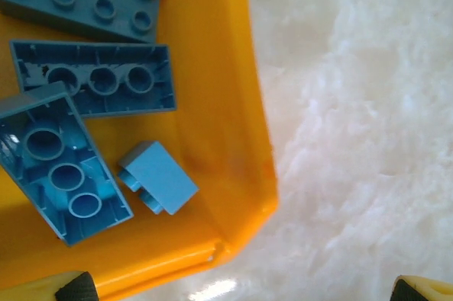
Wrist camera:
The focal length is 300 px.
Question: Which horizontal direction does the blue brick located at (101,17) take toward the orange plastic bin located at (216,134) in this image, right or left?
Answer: Right.

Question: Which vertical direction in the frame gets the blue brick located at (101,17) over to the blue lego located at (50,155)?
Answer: Down.

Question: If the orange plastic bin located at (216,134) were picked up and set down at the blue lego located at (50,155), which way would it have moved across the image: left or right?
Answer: Left.

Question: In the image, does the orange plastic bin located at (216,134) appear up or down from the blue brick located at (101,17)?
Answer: Down.

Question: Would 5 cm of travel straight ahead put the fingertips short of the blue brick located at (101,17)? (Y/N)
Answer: Y.

